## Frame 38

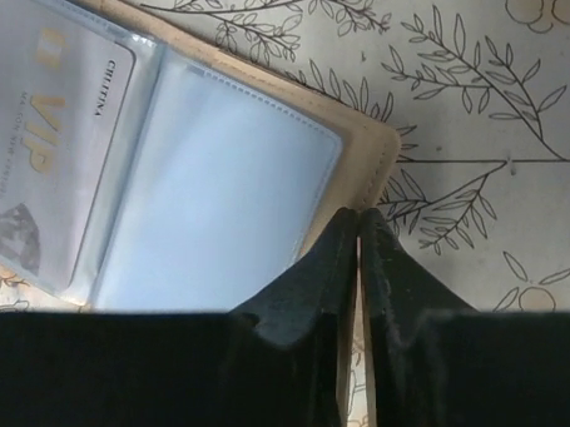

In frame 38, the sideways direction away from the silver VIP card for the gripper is right.
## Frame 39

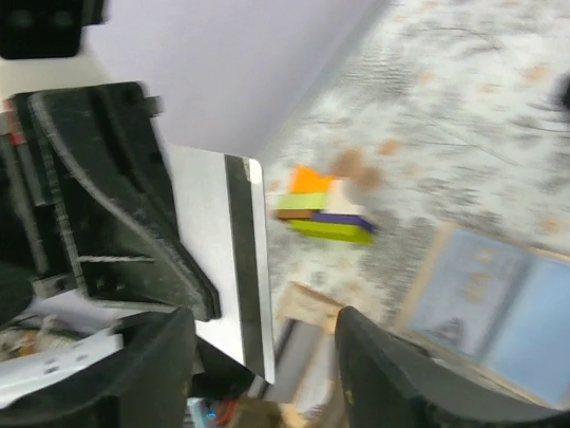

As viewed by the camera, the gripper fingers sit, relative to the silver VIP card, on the left.
